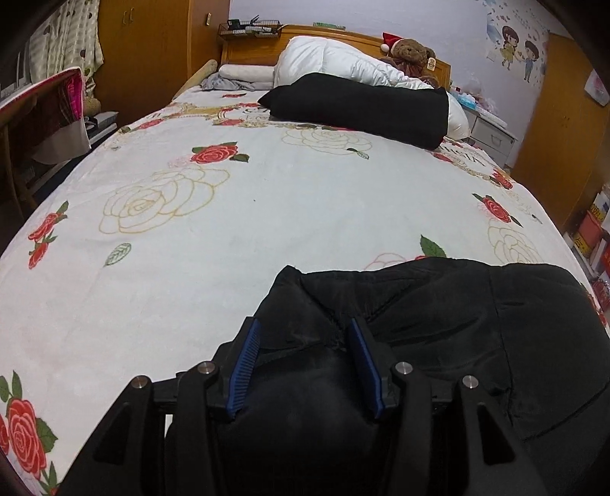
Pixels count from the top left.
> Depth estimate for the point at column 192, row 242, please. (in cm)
21.2 cm.
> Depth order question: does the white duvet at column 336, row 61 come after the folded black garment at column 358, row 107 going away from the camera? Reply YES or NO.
YES.
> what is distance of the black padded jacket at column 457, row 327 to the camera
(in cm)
12.3 cm.
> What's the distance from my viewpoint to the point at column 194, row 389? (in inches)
2.4 in.
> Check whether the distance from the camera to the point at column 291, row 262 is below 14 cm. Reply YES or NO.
NO.
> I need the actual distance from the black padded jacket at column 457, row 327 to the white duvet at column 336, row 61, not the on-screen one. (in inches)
37.4 in.
